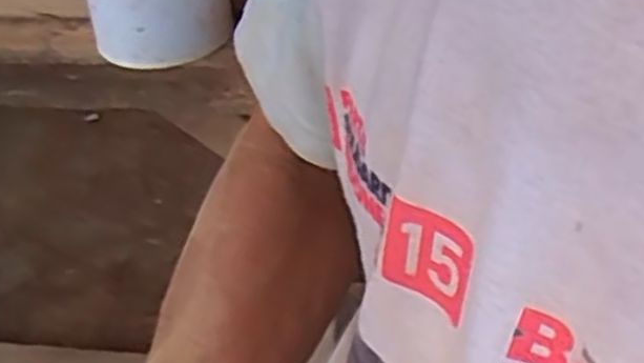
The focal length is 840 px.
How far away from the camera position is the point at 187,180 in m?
2.006

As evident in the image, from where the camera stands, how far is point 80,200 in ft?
6.444

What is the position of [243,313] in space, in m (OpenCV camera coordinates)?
(-0.037, 0.062, 0.396)

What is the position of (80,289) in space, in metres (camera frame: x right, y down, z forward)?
(-0.519, 0.233, 1.779)

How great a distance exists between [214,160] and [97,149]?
12.20 inches

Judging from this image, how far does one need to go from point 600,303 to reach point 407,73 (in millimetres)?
86

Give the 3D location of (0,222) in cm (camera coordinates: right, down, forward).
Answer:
(-74.1, 9.5, 189.1)

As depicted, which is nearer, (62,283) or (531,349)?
(531,349)

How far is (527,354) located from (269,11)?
0.244 m

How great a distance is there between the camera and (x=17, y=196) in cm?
196.3

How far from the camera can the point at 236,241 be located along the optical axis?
1.340ft

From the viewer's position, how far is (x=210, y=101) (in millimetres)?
1031

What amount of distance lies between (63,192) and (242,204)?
65.88 inches

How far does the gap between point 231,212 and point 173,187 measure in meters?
1.596

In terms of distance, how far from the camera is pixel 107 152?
6.849ft

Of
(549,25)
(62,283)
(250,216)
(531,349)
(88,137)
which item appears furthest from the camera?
(88,137)

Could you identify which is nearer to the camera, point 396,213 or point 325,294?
point 396,213

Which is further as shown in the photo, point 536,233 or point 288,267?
point 288,267

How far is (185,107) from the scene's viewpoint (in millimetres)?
1030

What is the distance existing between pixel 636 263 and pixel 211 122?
34.29 inches

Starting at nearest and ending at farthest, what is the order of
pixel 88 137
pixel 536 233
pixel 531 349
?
pixel 536 233 < pixel 531 349 < pixel 88 137

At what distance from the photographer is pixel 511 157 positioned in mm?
212

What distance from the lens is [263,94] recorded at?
1.382 feet
